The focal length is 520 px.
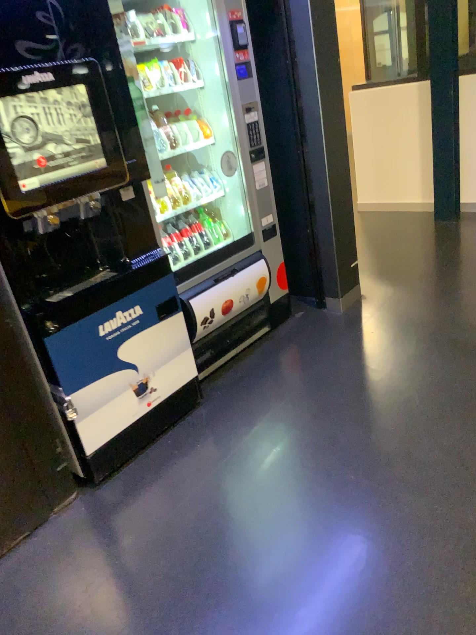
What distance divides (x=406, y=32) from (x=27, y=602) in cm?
449

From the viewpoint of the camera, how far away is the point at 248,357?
113 inches

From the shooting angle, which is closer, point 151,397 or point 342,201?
point 151,397

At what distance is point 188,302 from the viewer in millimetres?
2418

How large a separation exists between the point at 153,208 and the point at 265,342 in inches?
40.3

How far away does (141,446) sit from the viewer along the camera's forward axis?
2246mm

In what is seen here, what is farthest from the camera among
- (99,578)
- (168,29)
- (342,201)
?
(342,201)

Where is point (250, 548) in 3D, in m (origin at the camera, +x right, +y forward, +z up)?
(0.04, 1.70, -0.77)

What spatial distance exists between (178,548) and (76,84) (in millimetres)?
1585

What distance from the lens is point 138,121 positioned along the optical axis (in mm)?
2086

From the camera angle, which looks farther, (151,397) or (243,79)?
(243,79)

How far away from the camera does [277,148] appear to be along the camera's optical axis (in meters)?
3.07

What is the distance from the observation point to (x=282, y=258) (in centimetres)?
310

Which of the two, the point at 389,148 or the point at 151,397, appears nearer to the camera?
the point at 151,397

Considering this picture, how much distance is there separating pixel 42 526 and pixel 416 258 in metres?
2.91

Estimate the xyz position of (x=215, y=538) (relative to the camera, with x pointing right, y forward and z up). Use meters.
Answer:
(-0.07, 1.76, -0.76)

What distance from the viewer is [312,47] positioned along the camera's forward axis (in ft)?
8.77

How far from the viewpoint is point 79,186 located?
1.81m

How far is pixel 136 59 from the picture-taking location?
232 cm

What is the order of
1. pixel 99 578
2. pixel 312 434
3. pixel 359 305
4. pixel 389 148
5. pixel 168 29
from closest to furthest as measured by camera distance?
1. pixel 99 578
2. pixel 312 434
3. pixel 168 29
4. pixel 359 305
5. pixel 389 148

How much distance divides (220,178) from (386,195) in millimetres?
2558

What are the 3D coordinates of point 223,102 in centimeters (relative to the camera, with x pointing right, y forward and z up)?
(-7, 268, 107)

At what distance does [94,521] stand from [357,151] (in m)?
4.01
